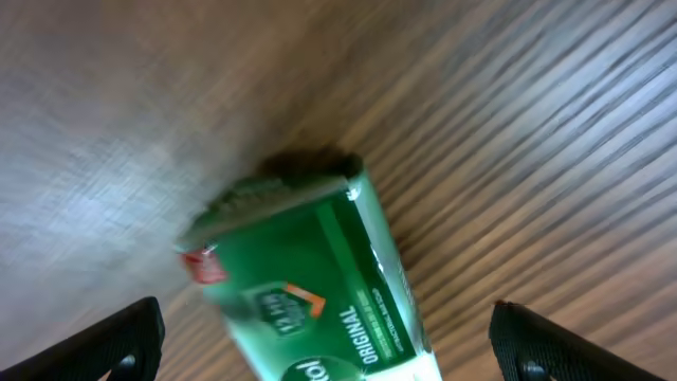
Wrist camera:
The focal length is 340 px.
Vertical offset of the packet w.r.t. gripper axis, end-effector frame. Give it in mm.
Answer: up 9 mm
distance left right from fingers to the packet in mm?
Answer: left 7 mm
